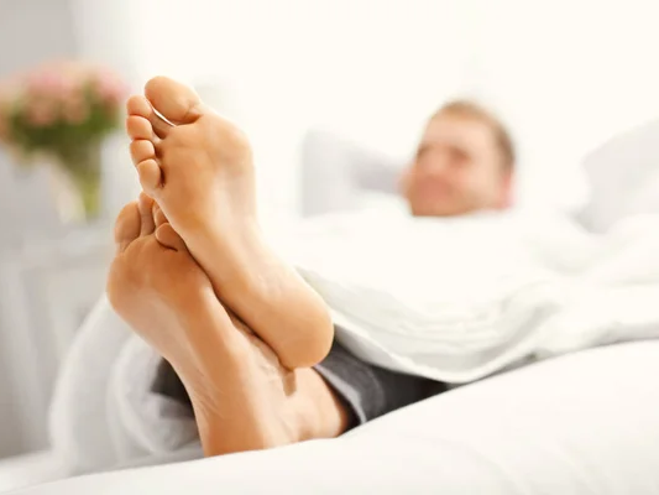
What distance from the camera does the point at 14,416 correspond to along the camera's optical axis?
1843 mm

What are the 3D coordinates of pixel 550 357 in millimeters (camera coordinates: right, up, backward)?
(182, -90, -633)

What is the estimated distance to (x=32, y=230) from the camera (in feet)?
6.11

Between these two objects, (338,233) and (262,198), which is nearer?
(338,233)

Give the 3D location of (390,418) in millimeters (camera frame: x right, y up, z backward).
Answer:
(41, -116, -520)

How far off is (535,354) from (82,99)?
1.23 metres

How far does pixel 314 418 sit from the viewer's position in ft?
1.90

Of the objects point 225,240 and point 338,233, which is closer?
point 225,240

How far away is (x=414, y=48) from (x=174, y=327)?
165 centimetres

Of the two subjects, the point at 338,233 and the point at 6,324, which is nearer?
the point at 338,233

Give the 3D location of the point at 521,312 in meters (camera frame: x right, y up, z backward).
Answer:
(0.16, -0.06, -0.66)

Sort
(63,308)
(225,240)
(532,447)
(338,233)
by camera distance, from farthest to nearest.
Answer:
(63,308), (338,233), (225,240), (532,447)

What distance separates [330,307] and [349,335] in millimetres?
28

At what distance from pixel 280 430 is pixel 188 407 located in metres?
0.14

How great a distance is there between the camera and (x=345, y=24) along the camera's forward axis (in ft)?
6.55

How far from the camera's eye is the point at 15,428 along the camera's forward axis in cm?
184

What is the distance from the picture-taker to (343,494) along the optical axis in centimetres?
39

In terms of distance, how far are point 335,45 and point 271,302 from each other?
1.54 meters

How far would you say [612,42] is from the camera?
1.56 metres

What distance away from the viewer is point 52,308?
65.2 inches

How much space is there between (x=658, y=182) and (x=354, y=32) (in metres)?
1.13

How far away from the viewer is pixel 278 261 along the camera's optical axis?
57cm

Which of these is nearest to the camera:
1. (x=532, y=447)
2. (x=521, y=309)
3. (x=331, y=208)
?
(x=532, y=447)
